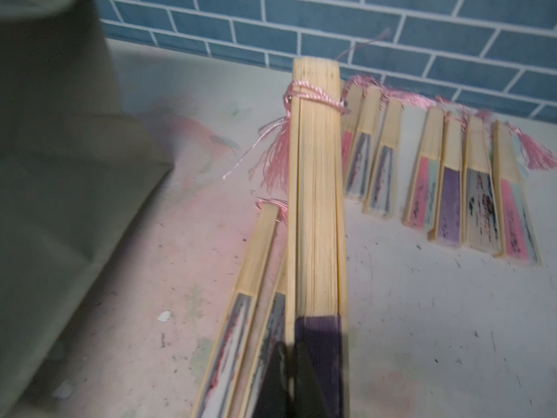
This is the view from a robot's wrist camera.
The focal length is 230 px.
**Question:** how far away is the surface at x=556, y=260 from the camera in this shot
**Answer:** 253 millimeters.

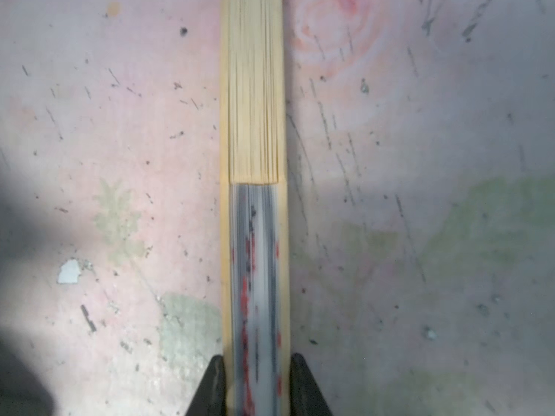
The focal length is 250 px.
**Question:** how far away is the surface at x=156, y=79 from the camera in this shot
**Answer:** 103 millimeters.

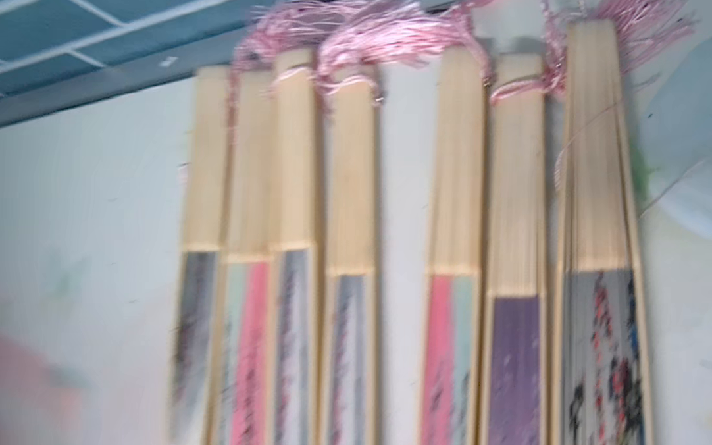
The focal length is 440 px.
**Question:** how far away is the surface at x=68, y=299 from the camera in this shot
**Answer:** 353 millimeters.

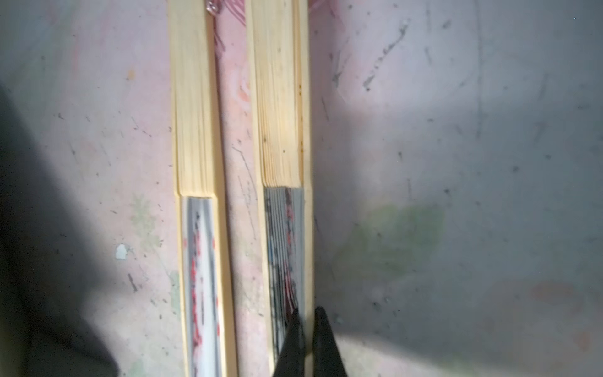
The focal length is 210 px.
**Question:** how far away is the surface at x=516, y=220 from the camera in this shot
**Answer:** 77 millimeters.

